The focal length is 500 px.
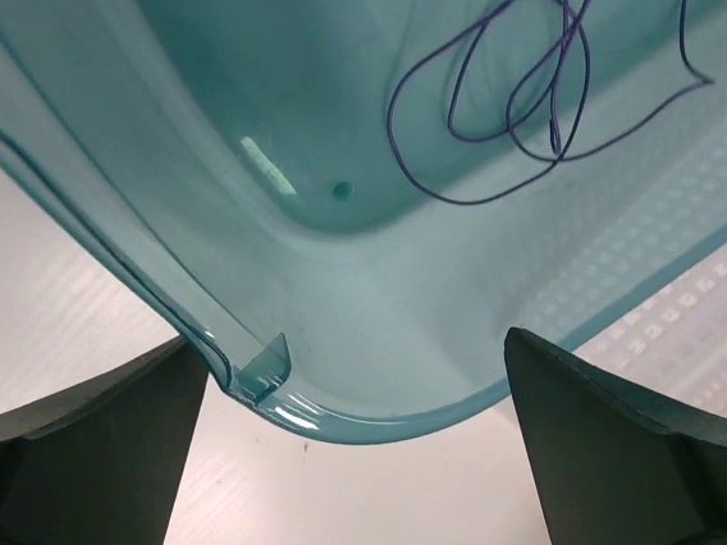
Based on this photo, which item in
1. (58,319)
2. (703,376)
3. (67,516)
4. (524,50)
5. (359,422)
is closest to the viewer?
(67,516)

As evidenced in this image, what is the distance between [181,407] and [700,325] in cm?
43.8

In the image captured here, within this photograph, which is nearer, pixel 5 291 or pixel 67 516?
pixel 67 516

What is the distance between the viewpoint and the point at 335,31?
0.567ft

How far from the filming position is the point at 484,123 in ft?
0.72

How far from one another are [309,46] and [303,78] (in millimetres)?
11

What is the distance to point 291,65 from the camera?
17.3 centimetres

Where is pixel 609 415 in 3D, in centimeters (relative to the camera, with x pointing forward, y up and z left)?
(8.6, -2.5, -4.2)

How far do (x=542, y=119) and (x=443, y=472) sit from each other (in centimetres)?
26.1

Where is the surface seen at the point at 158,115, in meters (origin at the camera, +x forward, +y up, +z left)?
(0.165, 0.052, 0.068)

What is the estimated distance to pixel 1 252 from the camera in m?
0.17

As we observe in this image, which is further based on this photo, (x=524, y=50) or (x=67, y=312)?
(x=524, y=50)

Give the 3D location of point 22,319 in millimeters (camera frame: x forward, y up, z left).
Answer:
(182, -17, 125)

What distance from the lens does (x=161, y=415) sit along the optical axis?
0.11 m

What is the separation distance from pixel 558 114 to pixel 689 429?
0.19 meters

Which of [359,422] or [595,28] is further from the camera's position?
[595,28]

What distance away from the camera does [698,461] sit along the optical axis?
0.06 metres

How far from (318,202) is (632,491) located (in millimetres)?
157

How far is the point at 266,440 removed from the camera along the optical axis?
271 millimetres

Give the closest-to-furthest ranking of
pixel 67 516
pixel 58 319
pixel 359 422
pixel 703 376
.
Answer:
pixel 67 516
pixel 359 422
pixel 58 319
pixel 703 376

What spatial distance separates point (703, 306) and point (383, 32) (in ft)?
1.19

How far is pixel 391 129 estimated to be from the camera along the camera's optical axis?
202 mm

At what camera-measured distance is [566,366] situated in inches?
4.20
